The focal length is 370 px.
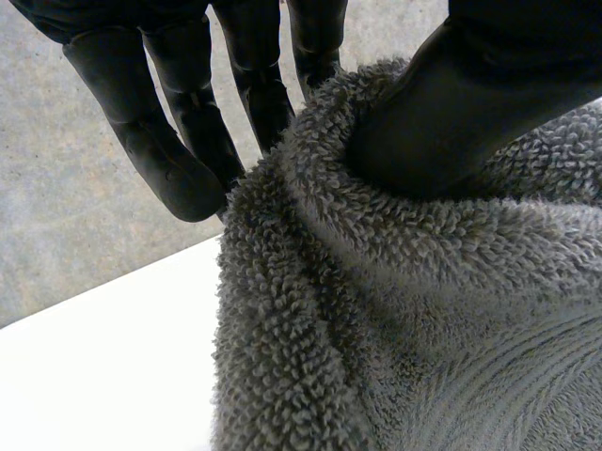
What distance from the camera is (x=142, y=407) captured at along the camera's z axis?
0.282 m

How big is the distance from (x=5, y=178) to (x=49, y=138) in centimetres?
8.4

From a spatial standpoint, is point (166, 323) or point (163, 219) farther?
point (163, 219)

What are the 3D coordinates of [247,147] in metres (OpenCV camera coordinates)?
(-0.095, -0.143, 0.648)

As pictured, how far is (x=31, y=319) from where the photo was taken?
551mm

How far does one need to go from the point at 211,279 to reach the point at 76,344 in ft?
0.549

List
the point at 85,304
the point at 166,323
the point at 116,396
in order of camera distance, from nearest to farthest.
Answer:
1. the point at 116,396
2. the point at 166,323
3. the point at 85,304

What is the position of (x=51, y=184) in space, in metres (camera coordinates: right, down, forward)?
(-0.376, -0.066, 0.549)

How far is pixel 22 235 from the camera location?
1.798ft

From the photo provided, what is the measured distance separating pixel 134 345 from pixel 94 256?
27.9cm

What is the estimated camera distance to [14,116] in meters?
0.516

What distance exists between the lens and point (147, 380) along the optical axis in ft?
1.031

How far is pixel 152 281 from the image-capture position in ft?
1.772

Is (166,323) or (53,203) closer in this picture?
(166,323)

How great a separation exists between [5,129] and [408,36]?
702 millimetres

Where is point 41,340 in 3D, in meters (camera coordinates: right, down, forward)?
(-0.330, 0.143, 0.465)

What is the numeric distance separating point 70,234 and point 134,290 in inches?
5.96

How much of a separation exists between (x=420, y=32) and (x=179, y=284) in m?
0.658

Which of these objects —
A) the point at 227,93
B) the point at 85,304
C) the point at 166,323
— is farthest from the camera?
the point at 227,93

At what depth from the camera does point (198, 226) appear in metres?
0.643

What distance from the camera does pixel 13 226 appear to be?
1.777 ft

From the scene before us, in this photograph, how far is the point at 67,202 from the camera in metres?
0.561
